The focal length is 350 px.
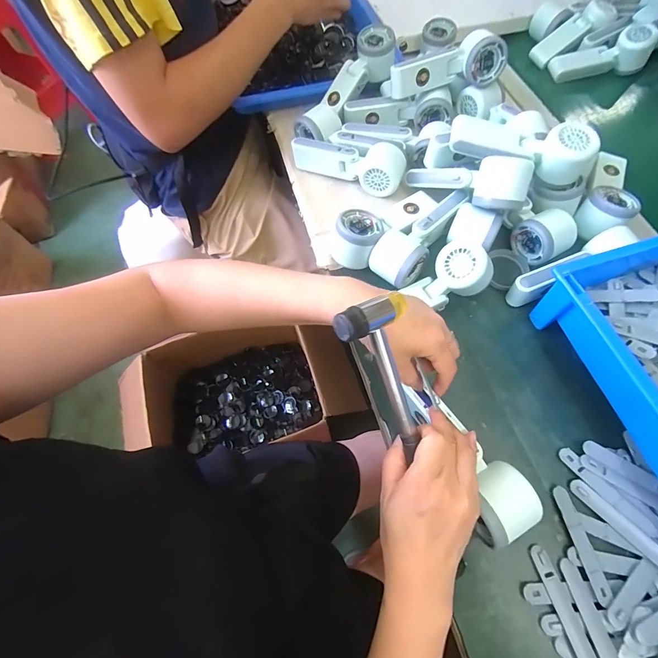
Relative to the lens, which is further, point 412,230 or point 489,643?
point 412,230

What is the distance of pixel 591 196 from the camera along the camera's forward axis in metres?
0.428

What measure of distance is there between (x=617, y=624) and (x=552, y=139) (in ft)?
1.608

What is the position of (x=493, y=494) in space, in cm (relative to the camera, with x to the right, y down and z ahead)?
(14.6, 14.5, 29.8)

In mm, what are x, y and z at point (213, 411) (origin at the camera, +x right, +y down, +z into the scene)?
(-310, 225, 970)

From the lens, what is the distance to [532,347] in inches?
15.95

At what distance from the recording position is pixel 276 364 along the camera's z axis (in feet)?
3.533

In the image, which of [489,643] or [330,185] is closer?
[489,643]

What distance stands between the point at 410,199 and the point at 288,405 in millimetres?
680

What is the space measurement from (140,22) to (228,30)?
0.372 ft

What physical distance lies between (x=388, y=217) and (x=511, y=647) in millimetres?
466

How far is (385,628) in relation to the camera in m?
0.251

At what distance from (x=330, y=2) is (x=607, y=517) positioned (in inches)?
29.06

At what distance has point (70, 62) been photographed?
1.618ft

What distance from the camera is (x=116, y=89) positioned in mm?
455

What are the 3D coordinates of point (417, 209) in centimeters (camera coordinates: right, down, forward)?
(12.2, -16.3, 47.2)

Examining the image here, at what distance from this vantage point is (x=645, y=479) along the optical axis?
0.326 meters

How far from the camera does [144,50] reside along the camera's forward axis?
0.420 m

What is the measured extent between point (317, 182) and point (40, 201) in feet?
4.504

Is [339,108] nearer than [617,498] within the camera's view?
No

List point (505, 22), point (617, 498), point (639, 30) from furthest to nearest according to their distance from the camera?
point (505, 22)
point (639, 30)
point (617, 498)

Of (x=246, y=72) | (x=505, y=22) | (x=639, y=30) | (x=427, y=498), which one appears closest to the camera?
(x=427, y=498)

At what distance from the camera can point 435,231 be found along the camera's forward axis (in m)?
0.442
